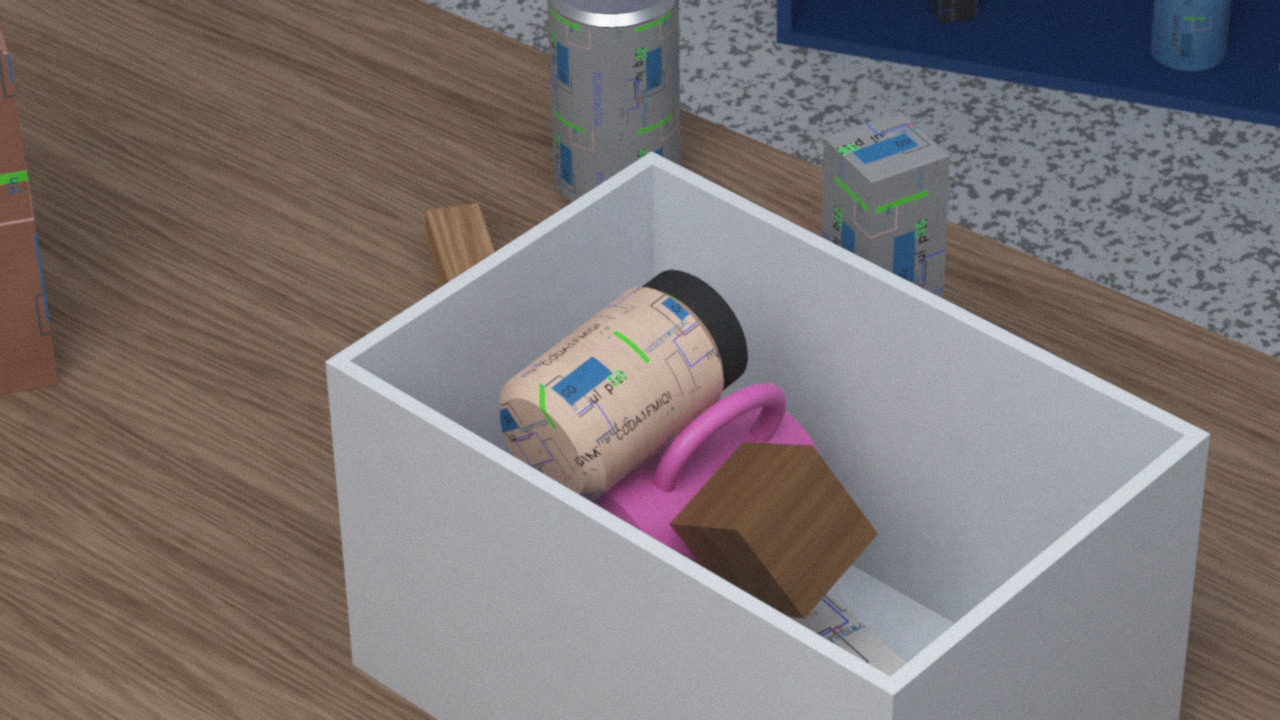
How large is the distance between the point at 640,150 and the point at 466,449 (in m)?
0.414

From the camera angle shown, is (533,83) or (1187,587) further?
(533,83)

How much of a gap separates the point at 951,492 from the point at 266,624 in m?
0.312

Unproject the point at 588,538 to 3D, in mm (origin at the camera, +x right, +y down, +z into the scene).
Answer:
(-20, 70, 1383)

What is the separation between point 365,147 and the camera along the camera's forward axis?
1.874m

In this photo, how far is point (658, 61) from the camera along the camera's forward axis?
1769 mm

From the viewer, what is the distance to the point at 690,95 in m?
3.180

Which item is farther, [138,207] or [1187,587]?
[138,207]

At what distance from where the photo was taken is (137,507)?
1646 mm

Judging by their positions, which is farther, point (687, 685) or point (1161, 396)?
point (1161, 396)

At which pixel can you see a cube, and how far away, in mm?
[775, 525], 1432 mm

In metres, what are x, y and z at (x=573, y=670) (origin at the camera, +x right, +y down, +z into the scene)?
(-0.027, 0.126, 1.437)

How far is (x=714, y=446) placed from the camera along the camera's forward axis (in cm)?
150.3

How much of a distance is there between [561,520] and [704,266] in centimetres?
21.8

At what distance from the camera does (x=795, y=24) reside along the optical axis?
3.242 m

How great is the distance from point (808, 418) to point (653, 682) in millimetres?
212

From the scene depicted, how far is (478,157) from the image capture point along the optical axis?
1.865 metres

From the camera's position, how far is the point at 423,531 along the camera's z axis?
4.808 feet
